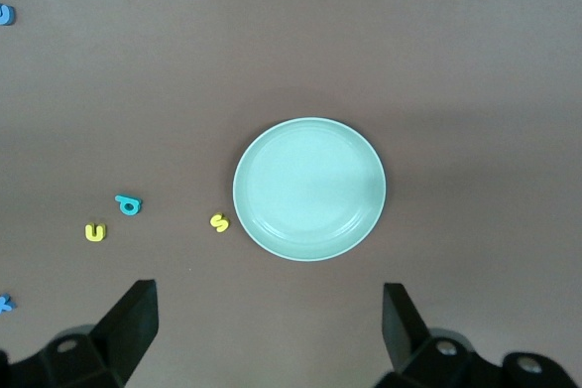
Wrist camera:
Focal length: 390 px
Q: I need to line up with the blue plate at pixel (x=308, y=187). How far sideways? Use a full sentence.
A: To be in line with the blue plate, the fingertips should slide 3 centimetres to the right.
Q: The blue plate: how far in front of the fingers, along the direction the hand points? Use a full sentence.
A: The approach-axis offset between the TCP and the blue plate is 35 centimetres.
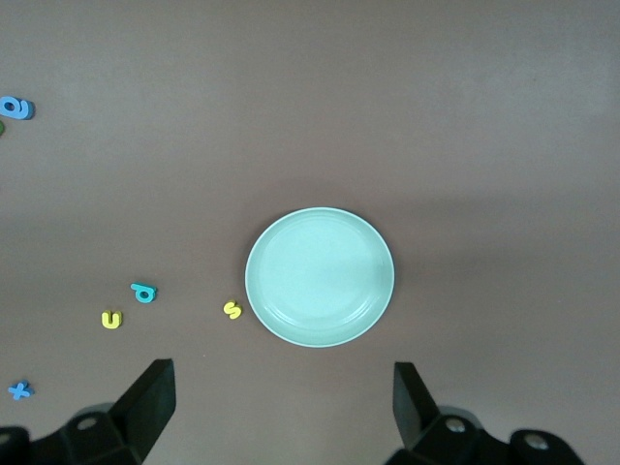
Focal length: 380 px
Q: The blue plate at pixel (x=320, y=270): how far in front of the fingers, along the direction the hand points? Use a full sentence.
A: The approach-axis offset between the TCP and the blue plate is 35 centimetres.
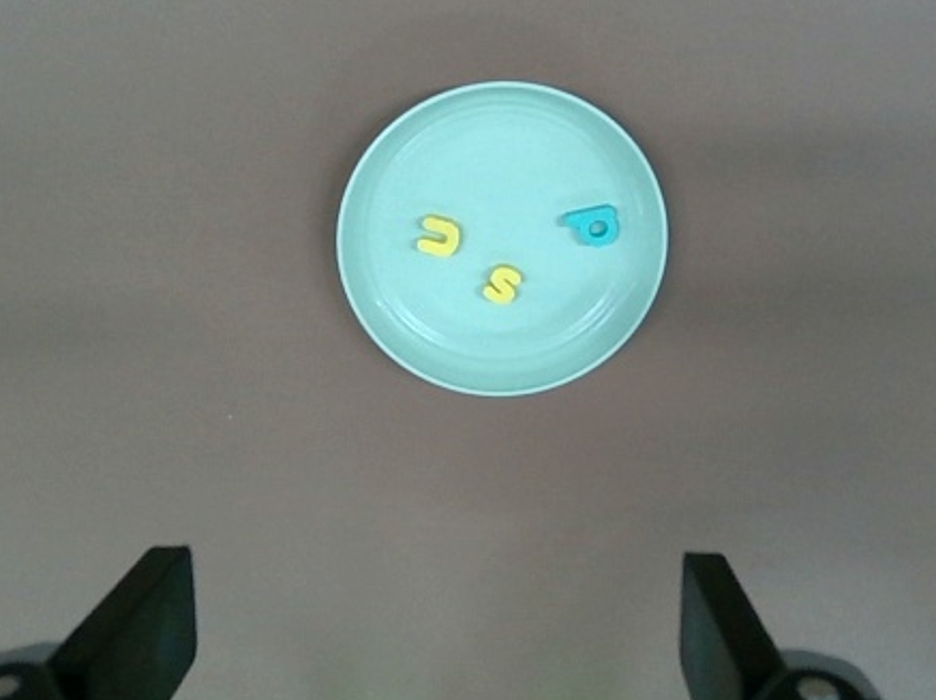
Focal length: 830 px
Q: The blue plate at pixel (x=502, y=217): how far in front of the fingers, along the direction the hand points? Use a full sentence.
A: The approach-axis offset between the TCP and the blue plate is 35 centimetres.
